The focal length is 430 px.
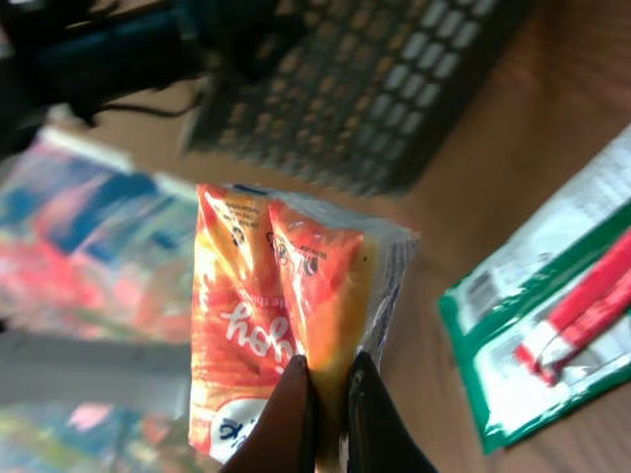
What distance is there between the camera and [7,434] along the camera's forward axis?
4.271 feet

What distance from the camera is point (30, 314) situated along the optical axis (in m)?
1.125

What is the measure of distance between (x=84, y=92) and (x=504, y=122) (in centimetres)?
37.2

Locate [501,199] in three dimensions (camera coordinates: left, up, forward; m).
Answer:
(-0.168, 0.034, 0.379)

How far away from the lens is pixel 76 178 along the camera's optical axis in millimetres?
990

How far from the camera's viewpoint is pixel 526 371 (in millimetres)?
273

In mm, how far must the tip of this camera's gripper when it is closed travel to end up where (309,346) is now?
15

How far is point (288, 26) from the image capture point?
1.269 ft

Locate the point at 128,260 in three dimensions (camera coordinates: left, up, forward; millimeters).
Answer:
(469, -61, 1081)

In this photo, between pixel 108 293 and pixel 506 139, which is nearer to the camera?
pixel 506 139

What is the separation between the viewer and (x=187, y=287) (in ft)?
3.668

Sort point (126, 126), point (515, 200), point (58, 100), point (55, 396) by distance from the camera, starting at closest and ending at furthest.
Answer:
point (58, 100) → point (515, 200) → point (55, 396) → point (126, 126)

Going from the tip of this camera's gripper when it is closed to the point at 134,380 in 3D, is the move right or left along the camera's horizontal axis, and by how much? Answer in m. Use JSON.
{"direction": "left", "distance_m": 0.178}

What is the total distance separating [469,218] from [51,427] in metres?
1.436

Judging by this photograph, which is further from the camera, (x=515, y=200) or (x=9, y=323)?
(x=9, y=323)

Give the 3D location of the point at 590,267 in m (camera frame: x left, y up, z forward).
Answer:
(-0.167, -0.019, 0.253)

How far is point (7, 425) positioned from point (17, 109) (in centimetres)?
137.9

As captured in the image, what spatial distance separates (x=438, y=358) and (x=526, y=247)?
133mm

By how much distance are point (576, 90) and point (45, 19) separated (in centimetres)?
41.0

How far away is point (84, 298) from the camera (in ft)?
3.665

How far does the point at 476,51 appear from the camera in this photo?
457 mm

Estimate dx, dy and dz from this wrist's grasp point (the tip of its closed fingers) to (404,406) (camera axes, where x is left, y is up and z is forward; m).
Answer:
(-0.081, -0.126, 0.304)

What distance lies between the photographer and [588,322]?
24.3cm

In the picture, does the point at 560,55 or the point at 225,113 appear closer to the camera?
the point at 560,55

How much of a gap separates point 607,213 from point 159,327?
1.116 meters

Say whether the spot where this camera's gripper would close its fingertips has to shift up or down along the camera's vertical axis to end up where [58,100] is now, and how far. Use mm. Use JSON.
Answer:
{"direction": "up", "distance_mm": 136}

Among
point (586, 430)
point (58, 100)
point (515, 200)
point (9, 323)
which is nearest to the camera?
point (586, 430)
